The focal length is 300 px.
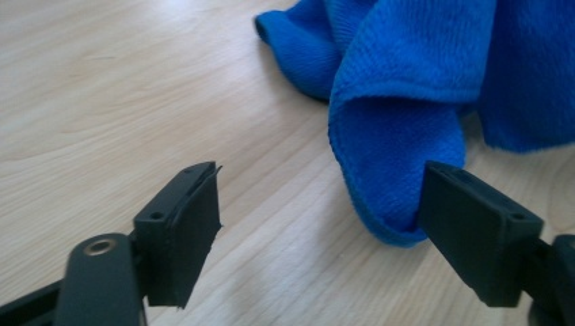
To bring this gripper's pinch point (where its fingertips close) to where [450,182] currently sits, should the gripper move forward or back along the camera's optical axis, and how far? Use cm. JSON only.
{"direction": "back", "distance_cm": 3.2}

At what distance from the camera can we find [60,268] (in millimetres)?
133

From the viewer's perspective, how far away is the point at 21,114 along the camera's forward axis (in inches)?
7.49

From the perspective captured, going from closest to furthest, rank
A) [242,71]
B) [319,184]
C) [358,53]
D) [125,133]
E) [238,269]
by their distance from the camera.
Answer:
[358,53] < [238,269] < [319,184] < [125,133] < [242,71]

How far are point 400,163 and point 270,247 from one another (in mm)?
69

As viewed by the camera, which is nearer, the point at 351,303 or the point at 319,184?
the point at 351,303

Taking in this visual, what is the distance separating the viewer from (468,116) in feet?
0.581

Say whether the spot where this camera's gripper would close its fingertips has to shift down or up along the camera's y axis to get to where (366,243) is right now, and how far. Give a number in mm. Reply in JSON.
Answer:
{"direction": "down", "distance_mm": 30}

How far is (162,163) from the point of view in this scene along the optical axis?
164 millimetres

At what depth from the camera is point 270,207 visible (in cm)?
14.7

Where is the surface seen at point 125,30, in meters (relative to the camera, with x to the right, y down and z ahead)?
(-0.135, -0.110, 0.243)

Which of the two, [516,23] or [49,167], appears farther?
[49,167]

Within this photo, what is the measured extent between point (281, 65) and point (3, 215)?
0.564 ft

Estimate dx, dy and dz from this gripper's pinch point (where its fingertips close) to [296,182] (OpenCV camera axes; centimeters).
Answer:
(-0.5, 0.3, 4.1)

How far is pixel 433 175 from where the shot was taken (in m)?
0.089

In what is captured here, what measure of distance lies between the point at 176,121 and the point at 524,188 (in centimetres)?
19.6

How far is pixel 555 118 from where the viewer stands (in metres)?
0.130

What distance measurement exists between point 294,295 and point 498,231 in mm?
83

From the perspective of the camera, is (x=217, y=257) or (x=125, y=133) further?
(x=125, y=133)

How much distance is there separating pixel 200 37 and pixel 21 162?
146 millimetres

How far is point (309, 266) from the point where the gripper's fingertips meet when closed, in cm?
4.2

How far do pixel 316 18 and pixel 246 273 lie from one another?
0.166m

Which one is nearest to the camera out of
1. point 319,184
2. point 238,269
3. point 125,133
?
point 238,269

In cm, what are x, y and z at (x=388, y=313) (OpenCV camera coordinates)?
(4.1, 6.1, 11.8)

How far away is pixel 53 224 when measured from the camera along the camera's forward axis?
0.145 metres

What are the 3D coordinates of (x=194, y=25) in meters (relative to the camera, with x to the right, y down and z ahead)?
(-0.078, -0.115, 0.244)

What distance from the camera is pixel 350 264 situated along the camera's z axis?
13.0 cm
